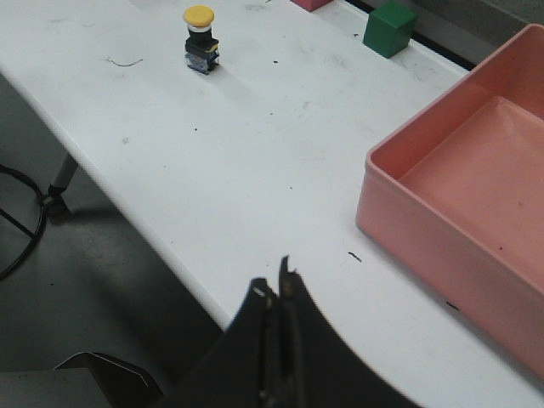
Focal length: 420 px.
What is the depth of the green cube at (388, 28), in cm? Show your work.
Physical size ≈ 6.4 cm
Edge pixels: (368, 21), (409, 37)
Apparent size = √((409 - 368)² + (37 - 21)²) = 44 px
Distance from the camera = focal length · physical size / apparent size = 420 · 6.4 / 44 = 61.1 cm
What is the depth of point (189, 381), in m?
0.068
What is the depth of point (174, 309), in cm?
110.1
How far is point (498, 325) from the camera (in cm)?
34.8
